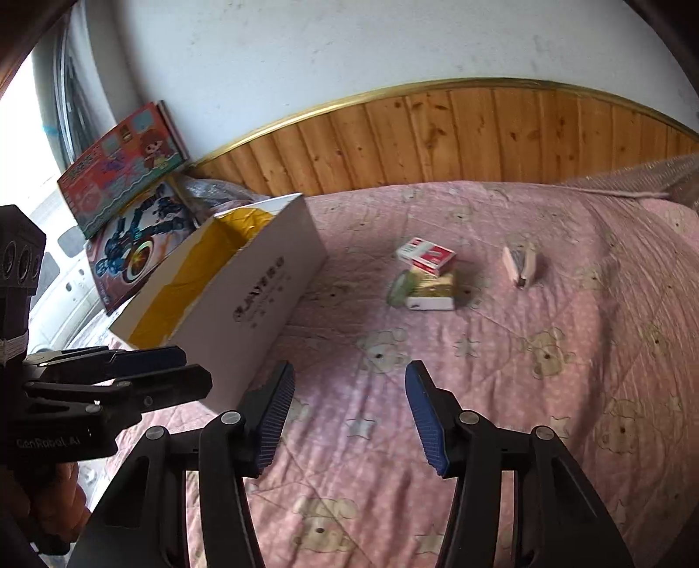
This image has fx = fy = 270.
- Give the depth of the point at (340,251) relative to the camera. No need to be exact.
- 45 centimetres.
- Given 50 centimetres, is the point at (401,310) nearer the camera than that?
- Yes.
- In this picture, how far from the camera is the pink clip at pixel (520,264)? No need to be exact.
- It's about 28 centimetres away.
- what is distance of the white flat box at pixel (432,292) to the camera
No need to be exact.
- I'd estimate 28 centimetres.
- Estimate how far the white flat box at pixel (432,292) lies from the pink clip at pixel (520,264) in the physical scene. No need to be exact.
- Somewhere around 12 centimetres.
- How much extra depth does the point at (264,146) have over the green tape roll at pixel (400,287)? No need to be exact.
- Close to 34 centimetres.
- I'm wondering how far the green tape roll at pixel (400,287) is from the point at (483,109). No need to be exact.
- Somewhere around 42 centimetres.
